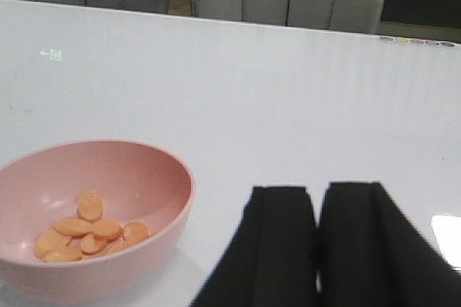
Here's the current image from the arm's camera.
Q: Does this frame include the bowl? True or false?
A: True.
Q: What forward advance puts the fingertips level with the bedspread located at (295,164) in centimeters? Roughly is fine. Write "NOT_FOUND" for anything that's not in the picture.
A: NOT_FOUND
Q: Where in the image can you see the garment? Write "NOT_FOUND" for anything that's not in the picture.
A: NOT_FOUND
